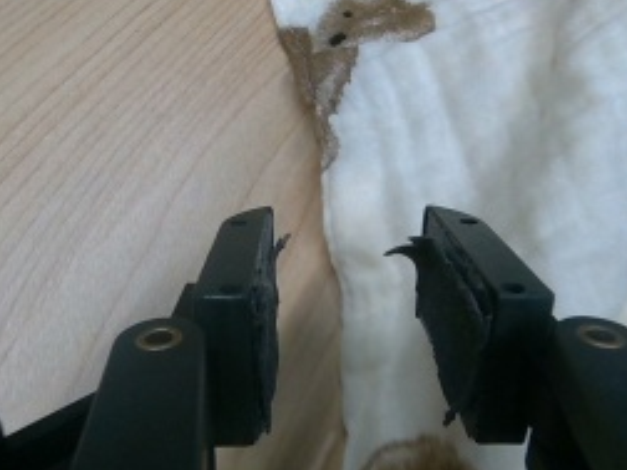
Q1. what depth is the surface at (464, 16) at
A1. 16.0 cm.

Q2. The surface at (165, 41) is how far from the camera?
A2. 15.5 cm.

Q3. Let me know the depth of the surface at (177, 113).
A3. 14.5 cm.

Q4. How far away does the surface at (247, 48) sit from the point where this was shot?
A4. 15.9 cm.

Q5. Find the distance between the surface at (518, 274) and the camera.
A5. 8.0 cm.

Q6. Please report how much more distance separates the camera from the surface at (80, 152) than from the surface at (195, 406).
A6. 7.5 cm.

